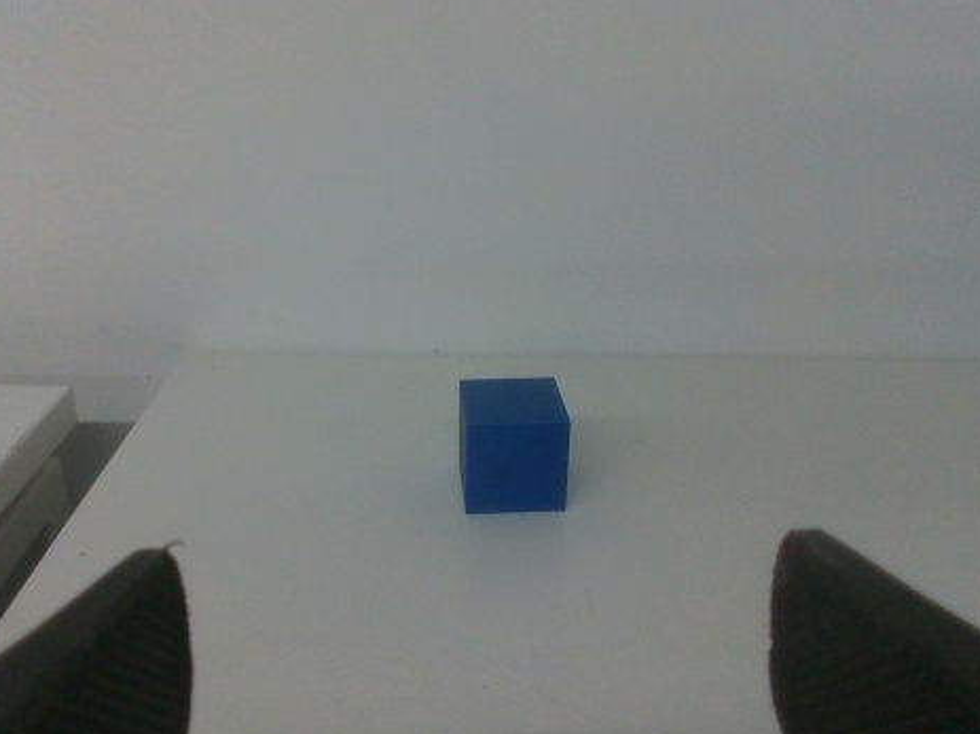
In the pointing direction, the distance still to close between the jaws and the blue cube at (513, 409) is 31.5 centimetres.
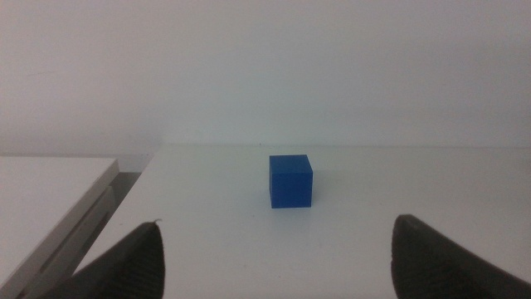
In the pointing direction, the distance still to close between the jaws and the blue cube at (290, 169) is 31.0 centimetres.
